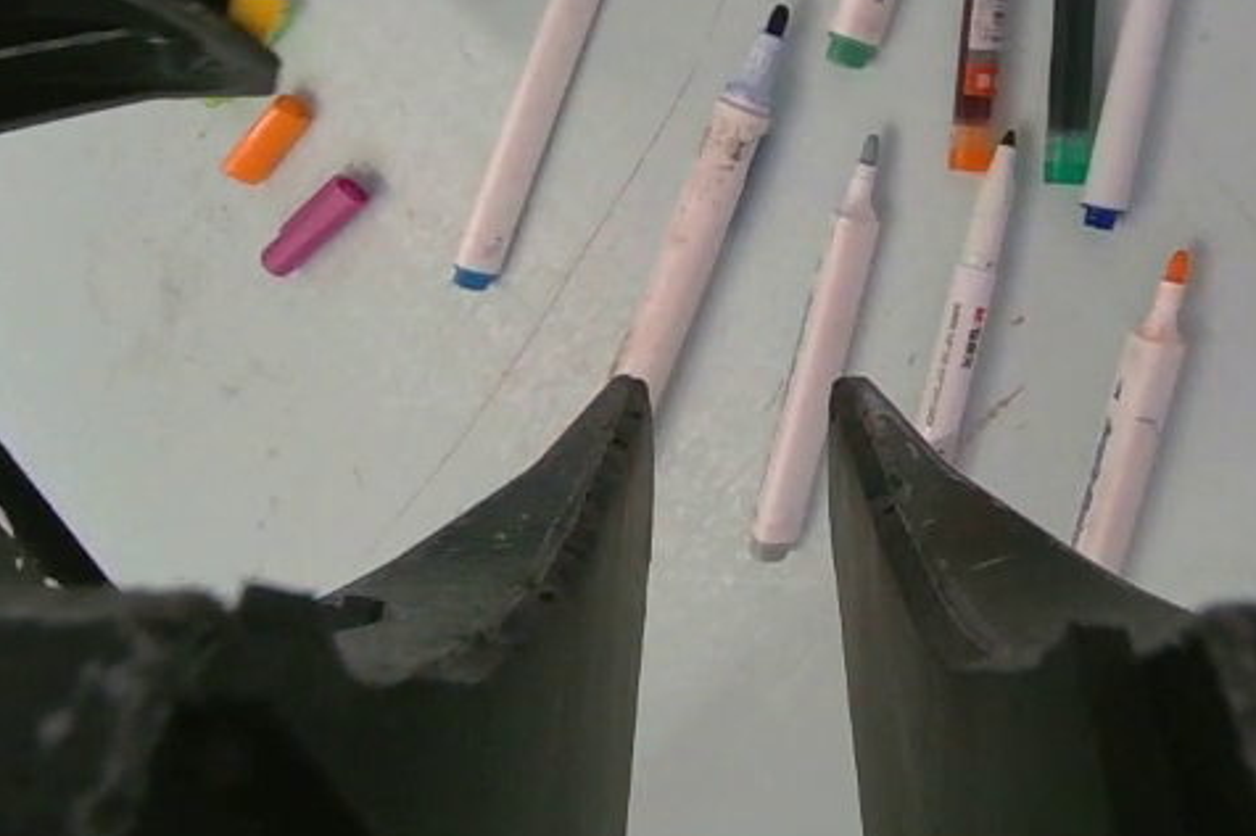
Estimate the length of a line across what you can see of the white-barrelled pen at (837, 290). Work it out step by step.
Physical span ~ 11.1 cm
Endpoints: (768, 559), (877, 138)
Span in pixels = sqrt((877 - 768)**2 + (559 - 138)**2) = 435 px
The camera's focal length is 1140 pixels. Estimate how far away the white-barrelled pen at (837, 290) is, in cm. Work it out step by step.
Distance from the camera = focal length * physical span / span in pixels = 1140 * 11.1 / 435 = 29.1 cm
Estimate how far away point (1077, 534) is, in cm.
26.5
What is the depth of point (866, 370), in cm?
28.6
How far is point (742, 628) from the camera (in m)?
0.307
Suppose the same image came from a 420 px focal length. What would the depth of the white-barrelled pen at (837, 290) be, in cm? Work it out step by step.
Distance from the camera = focal length * physical span / span in pixels = 420 * 11.1 / 435 = 10.7 cm
